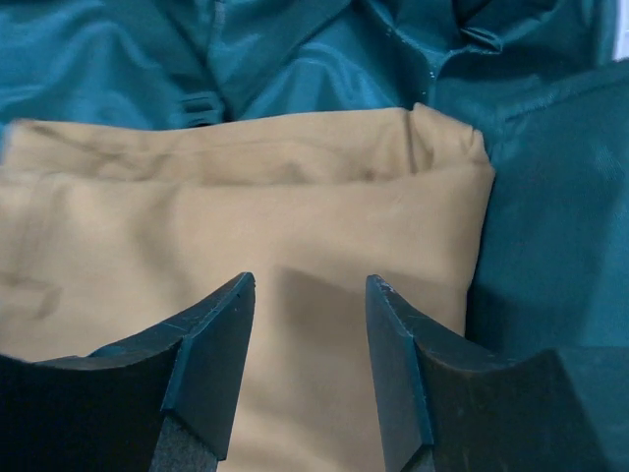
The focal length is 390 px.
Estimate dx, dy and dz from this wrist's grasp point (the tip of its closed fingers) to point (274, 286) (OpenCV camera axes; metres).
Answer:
(-0.016, 0.005, 0.027)

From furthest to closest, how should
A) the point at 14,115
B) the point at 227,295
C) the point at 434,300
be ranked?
the point at 14,115 > the point at 434,300 > the point at 227,295

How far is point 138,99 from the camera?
0.750 ft

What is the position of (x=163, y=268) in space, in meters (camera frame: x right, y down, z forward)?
(-0.075, 0.017, 0.181)

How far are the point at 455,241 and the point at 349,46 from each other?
0.394 feet

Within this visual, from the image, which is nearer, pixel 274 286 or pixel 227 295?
pixel 227 295

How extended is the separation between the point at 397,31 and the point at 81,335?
0.713ft

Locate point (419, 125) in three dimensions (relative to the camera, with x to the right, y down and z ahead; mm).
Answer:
(50, -56, 200)

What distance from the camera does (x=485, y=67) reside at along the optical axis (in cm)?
18.8

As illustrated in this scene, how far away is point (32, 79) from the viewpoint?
22.9 centimetres

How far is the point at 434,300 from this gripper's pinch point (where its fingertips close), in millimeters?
56

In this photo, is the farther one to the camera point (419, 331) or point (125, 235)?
point (125, 235)

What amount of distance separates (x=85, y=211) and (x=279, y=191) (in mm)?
96

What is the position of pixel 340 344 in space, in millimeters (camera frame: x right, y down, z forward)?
(8, 50, 172)

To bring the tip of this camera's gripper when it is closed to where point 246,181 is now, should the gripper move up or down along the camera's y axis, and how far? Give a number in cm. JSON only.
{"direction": "up", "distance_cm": 4.6}

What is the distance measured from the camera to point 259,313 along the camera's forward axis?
0.18 meters

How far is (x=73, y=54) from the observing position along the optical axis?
0.23 metres

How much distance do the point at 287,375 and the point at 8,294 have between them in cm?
13.6

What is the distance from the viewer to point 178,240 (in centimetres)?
18.4

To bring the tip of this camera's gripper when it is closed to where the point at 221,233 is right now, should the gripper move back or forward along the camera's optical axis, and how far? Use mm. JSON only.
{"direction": "forward", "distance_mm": 35}

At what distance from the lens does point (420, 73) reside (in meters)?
0.20

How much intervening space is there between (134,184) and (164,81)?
0.225 feet

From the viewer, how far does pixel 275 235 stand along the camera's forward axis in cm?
18.0

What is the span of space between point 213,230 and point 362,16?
0.453 feet

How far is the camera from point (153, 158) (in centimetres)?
22.4

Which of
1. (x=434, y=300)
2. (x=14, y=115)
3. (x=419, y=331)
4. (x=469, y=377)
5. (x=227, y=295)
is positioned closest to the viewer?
(x=469, y=377)
